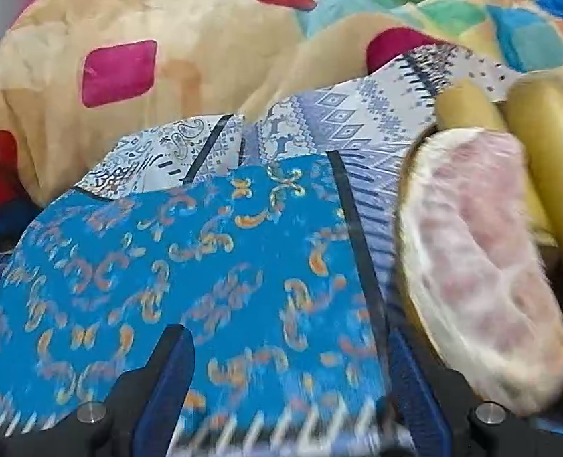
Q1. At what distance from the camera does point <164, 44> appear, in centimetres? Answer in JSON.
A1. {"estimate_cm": 41.2}

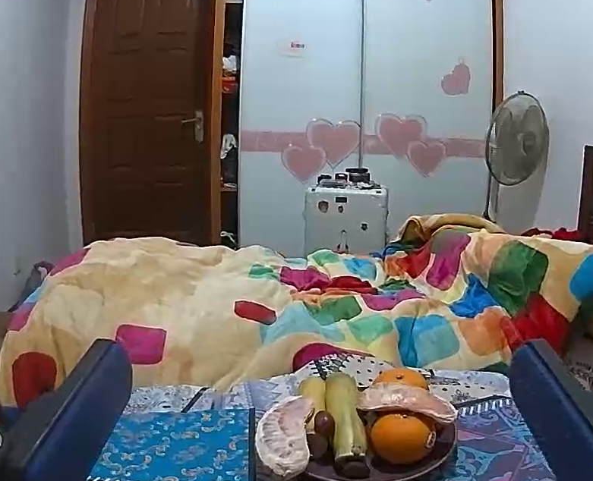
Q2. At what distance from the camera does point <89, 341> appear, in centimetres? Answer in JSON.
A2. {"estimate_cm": 76.7}

